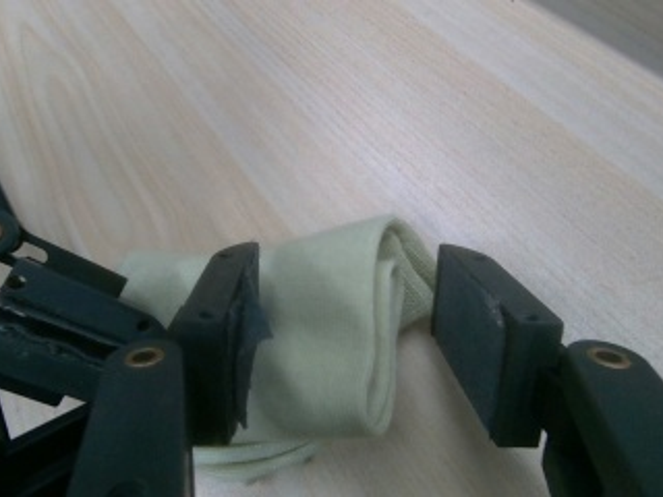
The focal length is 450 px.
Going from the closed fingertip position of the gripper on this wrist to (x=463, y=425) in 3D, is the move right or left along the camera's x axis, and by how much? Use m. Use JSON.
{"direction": "right", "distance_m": 0.030}

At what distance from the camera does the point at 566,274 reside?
12.0 centimetres

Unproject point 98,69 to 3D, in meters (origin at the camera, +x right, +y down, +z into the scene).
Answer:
(-0.102, -0.078, 0.189)

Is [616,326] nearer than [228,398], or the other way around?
[228,398]

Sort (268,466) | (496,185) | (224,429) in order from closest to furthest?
(224,429), (268,466), (496,185)

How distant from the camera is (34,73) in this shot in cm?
19.8

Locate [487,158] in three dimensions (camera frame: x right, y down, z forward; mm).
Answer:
(46, -27, 136)

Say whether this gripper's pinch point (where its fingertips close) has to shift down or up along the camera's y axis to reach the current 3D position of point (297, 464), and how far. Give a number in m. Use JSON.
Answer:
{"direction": "down", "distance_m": 0.049}

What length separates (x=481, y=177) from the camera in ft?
0.441

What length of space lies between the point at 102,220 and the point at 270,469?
0.353ft

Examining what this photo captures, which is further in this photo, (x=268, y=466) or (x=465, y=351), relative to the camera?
(x=268, y=466)

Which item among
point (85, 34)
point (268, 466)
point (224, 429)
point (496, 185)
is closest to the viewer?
point (224, 429)

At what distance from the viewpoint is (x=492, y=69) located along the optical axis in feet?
0.480

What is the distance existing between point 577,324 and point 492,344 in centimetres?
5.4

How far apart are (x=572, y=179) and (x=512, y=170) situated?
0.016 metres

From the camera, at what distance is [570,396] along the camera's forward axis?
6.3 cm

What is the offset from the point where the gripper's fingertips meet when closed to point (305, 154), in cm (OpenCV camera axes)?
(-1.1, -3.8, 3.8)

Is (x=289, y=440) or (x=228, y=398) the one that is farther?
(x=289, y=440)

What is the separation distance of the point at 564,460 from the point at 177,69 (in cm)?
18.0

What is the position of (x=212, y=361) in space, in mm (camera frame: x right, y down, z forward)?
(-18, 17, 65)

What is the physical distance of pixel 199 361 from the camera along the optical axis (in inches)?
2.56

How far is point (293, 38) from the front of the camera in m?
0.170

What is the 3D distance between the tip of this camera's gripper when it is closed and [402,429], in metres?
0.042

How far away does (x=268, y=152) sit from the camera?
154mm

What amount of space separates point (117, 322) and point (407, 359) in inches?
2.86

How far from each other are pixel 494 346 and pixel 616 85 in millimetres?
105

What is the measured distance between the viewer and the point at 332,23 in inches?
6.63
